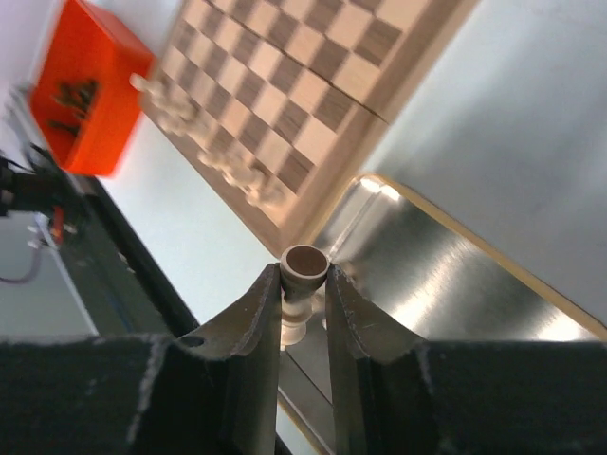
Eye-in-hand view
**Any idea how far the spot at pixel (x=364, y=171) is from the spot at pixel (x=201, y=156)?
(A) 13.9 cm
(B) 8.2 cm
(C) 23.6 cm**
(A) 13.9 cm

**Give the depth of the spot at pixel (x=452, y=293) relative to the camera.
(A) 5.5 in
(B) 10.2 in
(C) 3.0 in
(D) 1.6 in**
(B) 10.2 in

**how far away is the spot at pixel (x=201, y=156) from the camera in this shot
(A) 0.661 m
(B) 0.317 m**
(B) 0.317 m

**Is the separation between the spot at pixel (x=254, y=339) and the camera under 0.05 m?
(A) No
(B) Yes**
(A) No

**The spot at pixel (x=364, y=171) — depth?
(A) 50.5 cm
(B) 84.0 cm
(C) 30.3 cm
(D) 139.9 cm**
(C) 30.3 cm

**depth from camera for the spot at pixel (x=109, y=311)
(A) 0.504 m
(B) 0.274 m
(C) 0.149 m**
(A) 0.504 m

